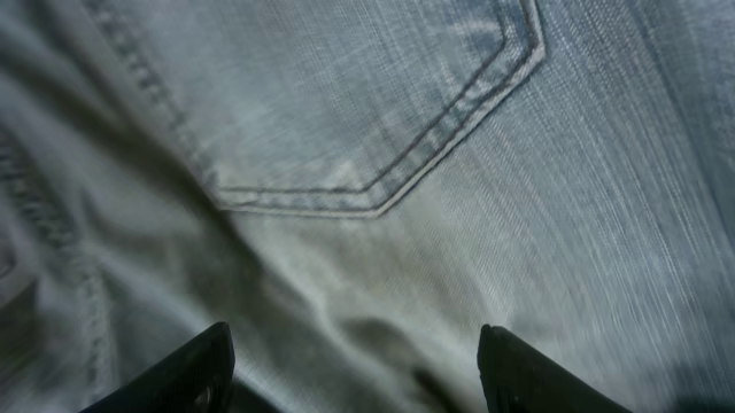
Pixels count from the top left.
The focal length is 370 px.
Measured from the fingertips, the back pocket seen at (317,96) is 8 cm away.
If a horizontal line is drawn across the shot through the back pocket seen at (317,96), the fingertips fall below it.
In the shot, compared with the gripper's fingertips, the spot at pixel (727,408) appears lower.
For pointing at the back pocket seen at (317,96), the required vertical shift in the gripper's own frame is up.
